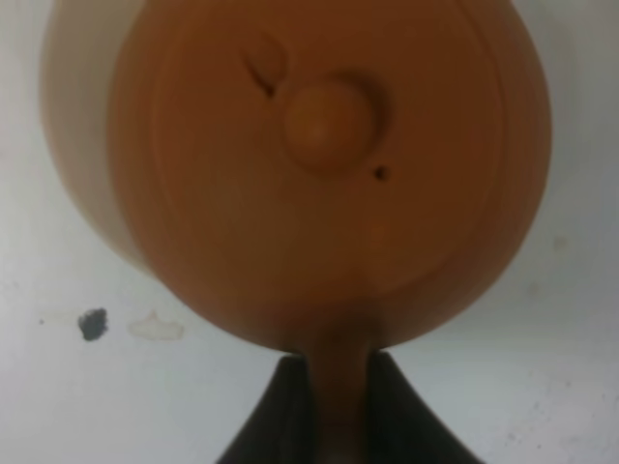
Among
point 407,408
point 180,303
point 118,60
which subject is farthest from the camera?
point 180,303

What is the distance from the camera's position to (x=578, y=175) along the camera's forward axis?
178 millimetres

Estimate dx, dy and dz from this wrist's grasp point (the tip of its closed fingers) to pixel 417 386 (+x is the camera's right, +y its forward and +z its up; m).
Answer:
(0.031, 0.066, -0.018)

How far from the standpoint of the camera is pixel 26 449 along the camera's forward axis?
0.17 meters

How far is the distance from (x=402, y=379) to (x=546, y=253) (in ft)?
0.33

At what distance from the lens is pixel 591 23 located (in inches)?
6.64

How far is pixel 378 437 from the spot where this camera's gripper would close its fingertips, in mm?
27

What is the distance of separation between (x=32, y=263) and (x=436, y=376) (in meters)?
0.12

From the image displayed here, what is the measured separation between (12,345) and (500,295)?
0.14 metres

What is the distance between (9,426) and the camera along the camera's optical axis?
0.17 m

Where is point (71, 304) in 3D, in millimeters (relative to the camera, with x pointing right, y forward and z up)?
(-68, 168, -20)

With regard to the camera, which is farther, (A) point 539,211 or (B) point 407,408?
(A) point 539,211

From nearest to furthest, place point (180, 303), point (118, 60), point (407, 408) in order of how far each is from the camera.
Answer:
point (407, 408)
point (118, 60)
point (180, 303)

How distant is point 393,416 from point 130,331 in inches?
4.09

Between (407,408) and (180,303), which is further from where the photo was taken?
(180,303)

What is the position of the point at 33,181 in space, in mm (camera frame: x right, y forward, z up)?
(-75, 160, 14)

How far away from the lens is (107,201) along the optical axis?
0.513ft

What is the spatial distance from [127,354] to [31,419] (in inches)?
1.33

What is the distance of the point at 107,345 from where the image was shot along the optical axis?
6.76 inches

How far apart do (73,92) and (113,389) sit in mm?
85

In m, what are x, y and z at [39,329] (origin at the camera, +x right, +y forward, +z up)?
(-0.077, 0.168, -0.027)

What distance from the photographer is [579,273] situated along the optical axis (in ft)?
0.61

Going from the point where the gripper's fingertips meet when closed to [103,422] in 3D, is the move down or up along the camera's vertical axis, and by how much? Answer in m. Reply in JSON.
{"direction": "down", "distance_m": 0.026}

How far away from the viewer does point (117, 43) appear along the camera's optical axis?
0.481ft

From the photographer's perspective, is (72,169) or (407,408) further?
(72,169)

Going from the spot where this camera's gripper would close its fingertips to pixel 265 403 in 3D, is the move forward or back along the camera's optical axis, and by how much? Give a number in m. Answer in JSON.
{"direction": "back", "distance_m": 0.023}

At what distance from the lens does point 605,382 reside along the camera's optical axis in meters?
0.19
